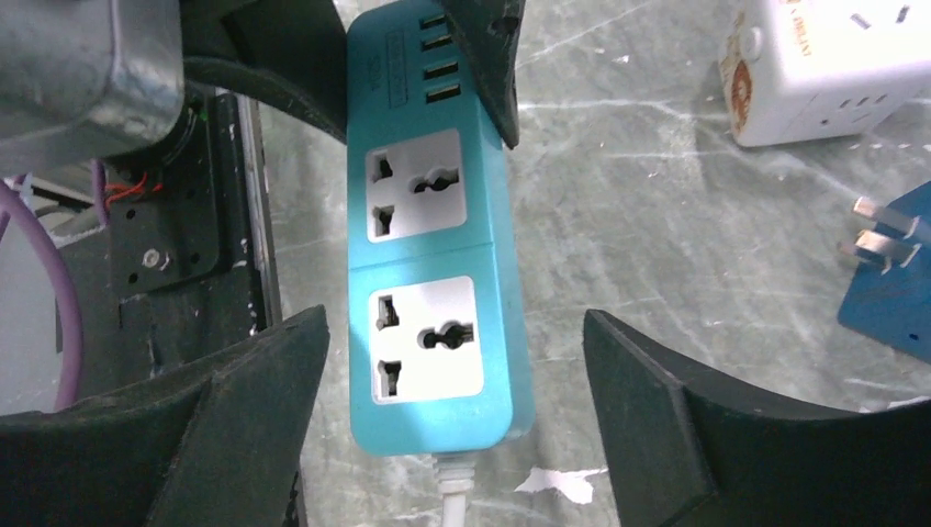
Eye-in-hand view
To shift a zoomed-in viewing window from the pale blue power strip over to the blue casing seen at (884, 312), would the window move right or left?
Answer:
right
Of the two ends of the x-interval covering the pale blue power strip and the blue casing, which, left or right, is set by the pale blue power strip?
Answer:
left
